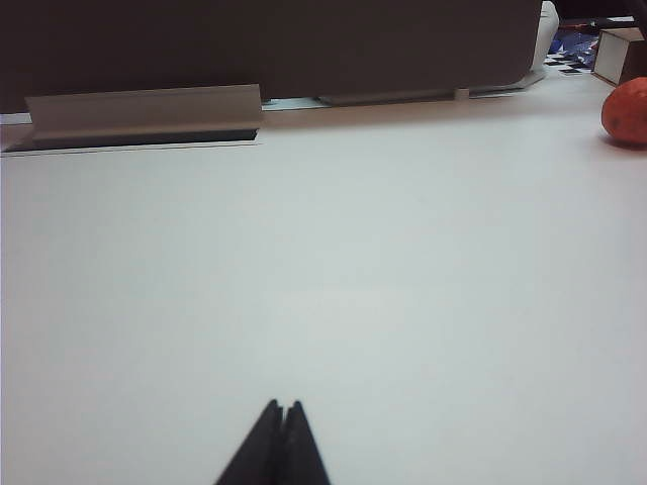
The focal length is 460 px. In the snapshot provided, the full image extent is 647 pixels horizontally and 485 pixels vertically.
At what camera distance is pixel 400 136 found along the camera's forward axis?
62.7 centimetres

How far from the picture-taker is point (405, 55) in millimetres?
691

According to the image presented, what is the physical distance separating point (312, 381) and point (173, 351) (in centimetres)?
10.0

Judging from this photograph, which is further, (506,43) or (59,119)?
(59,119)

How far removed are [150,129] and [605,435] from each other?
697 millimetres

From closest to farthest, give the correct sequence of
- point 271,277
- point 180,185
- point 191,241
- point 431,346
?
point 431,346 < point 271,277 < point 191,241 < point 180,185

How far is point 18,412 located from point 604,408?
0.337 meters

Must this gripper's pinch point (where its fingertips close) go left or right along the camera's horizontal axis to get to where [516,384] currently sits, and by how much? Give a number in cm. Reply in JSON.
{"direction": "right", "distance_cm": 11.8}

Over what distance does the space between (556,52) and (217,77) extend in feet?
2.363

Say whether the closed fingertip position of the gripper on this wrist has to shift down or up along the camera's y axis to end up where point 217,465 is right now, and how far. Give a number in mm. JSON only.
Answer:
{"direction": "down", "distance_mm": 79}

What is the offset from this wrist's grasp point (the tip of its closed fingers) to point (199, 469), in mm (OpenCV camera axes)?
(-58, 80, 141)

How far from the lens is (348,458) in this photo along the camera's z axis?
23.8 centimetres

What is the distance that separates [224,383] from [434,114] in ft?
1.799

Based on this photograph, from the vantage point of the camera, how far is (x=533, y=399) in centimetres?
26.1

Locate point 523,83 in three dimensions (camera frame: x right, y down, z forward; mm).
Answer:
(328, -267, 782)

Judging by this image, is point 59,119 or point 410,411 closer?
point 410,411

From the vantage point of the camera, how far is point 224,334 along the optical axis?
32.0cm

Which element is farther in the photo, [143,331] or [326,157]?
[326,157]

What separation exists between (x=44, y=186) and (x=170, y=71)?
0.272 m

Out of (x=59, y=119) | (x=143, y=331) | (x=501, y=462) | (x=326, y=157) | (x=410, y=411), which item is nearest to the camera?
(x=501, y=462)

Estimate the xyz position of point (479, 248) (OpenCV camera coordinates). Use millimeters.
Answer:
(128, 6, 392)

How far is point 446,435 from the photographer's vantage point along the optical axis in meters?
0.245

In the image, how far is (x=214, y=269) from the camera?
0.387 meters

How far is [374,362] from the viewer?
11.45 inches

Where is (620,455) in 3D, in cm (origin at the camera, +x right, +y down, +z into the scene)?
(14.6, 10.7, 23.0)

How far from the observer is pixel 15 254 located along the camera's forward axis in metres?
0.427

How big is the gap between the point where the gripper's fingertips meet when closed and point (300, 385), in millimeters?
190
